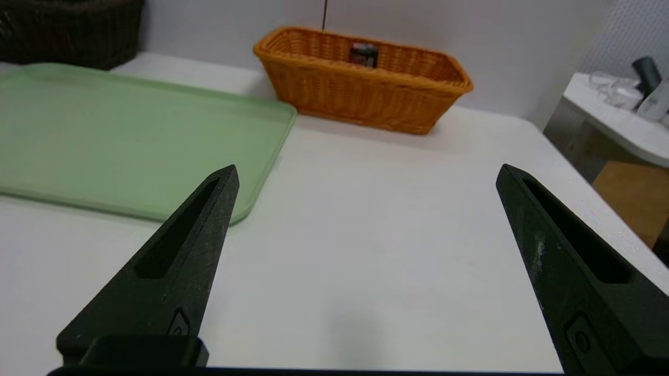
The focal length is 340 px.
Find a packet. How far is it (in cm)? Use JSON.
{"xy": [364, 55], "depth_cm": 48.3}
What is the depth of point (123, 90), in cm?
46.3
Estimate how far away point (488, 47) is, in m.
0.565
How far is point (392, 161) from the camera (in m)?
0.416
